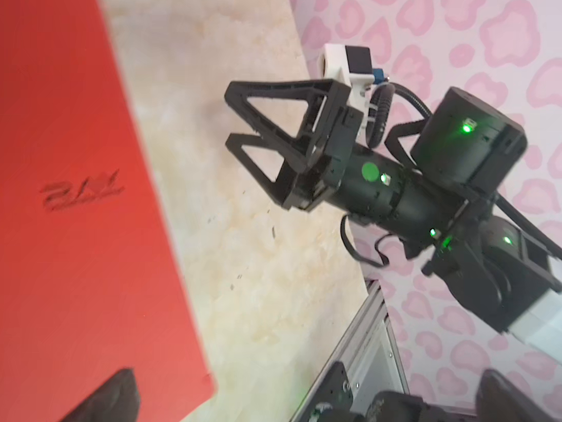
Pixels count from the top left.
> Compute the depth of the cover at [82, 193] in camera coordinates.
A. 40.2 cm
B. 27.4 cm
C. 18.6 cm
C.
> What's the spatial distance between the cover at [82, 193] and the spot at [421, 198]?
A. 11.7 cm
B. 23.2 cm
B.
> Compute the depth of the spot at [97, 397] in camera coordinates.
A. 5.2 cm
B. 8.7 cm
B.
> Give me the range from the camera to the spot at [431, 396].
A. 144.3 cm
B. 73.9 cm
B.
> In this picture, how far from the camera is the spot at [547, 144]?
A. 49.7 cm
B. 146.1 cm
C. 29.0 cm
D. 85.2 cm
A.
> I want the one farther from the camera, the spot at [364, 191] or the spot at [522, 28].
A. the spot at [522, 28]
B. the spot at [364, 191]
A.
> depth from camera for the spot at [274, 19]
A. 27.5 cm
B. 52.2 cm
B.
